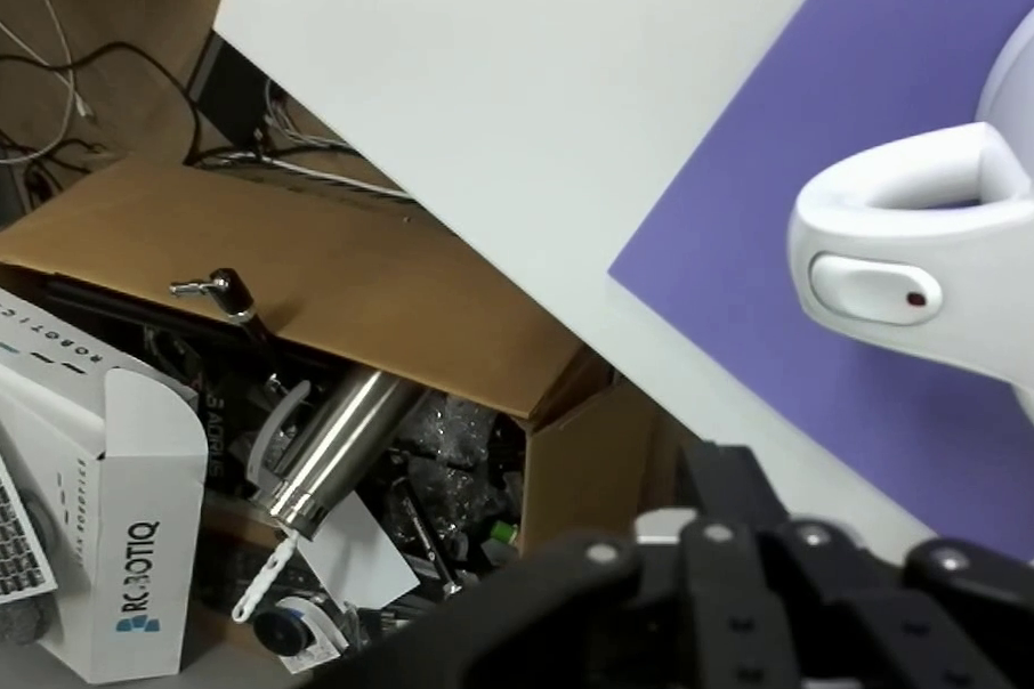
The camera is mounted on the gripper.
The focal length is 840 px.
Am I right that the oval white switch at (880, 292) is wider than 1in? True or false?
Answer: False
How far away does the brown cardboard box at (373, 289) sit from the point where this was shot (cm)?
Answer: Around 97.6cm
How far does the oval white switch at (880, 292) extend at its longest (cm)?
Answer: Around 3.6cm
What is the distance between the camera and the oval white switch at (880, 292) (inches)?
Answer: Around 8.5in
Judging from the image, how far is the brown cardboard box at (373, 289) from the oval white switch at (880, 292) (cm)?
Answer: Around 82.8cm
